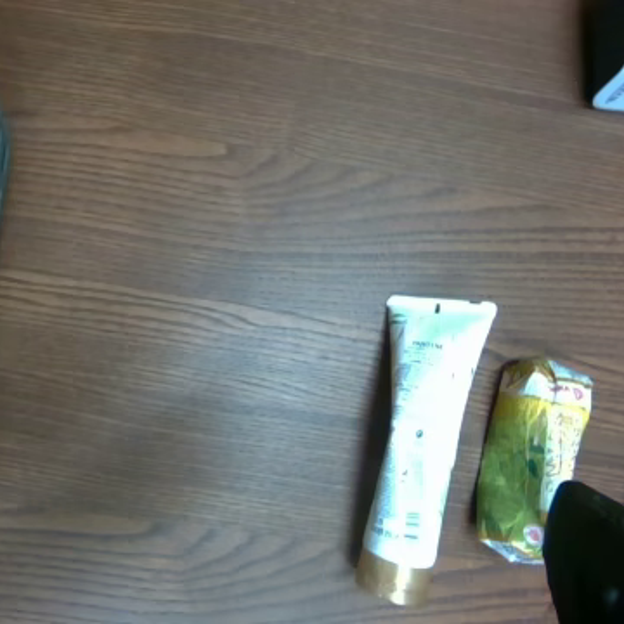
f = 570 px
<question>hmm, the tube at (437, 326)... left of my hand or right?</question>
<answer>right</answer>
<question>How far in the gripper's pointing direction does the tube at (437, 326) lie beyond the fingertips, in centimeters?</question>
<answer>around 28.2 centimeters</answer>
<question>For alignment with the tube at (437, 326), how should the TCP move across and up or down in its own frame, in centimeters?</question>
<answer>13.8 centimeters to the right / 11.1 centimeters down</answer>
